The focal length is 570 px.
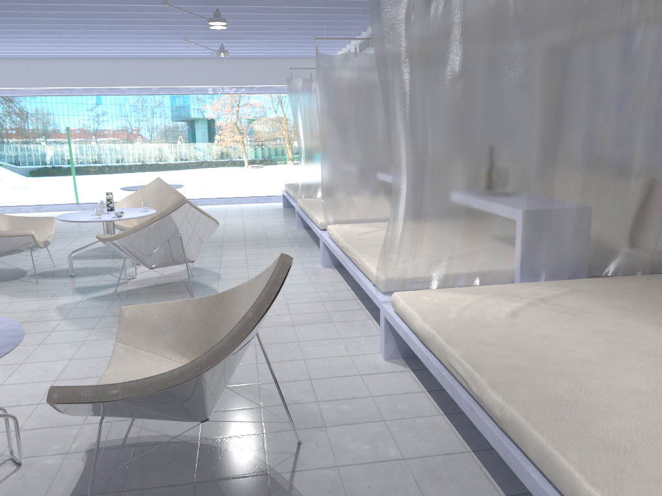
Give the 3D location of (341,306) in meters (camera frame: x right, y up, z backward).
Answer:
(0.07, -0.41, -3.99)

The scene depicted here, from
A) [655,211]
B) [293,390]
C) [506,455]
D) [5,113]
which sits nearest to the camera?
[506,455]

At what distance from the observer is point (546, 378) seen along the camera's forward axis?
1.82m

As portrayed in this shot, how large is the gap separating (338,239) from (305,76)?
238 inches

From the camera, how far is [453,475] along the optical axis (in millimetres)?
1999

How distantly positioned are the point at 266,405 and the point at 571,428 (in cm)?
141

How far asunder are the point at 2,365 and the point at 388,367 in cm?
206

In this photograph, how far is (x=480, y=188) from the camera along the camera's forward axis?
2997 mm

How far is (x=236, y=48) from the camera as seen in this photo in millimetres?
8476

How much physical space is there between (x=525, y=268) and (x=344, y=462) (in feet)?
5.20

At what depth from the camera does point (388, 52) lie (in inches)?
111

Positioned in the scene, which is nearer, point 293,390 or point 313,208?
point 293,390

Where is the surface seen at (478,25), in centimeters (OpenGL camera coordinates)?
(72, 109, -281)

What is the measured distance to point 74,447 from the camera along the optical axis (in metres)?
2.24

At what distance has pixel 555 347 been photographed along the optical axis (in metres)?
2.08

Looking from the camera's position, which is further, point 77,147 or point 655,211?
point 77,147

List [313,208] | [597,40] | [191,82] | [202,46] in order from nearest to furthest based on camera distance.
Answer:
[597,40], [313,208], [202,46], [191,82]

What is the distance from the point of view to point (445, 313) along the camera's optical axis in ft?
8.16

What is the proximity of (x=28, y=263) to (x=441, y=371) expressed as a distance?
4.84m

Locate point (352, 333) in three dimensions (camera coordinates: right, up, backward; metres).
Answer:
(0.13, -0.51, -3.44)

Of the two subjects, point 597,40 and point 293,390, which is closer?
point 293,390

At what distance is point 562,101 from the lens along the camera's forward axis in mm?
3017

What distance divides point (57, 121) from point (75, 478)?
10.3 m
